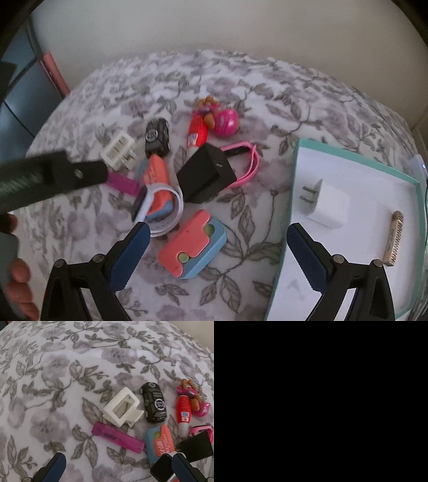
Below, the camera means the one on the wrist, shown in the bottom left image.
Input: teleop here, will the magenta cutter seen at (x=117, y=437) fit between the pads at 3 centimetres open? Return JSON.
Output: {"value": true}
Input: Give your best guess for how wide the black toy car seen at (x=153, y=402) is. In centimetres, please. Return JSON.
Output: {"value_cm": 3.4}
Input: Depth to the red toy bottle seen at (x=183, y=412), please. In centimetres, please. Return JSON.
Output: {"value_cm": 19.5}
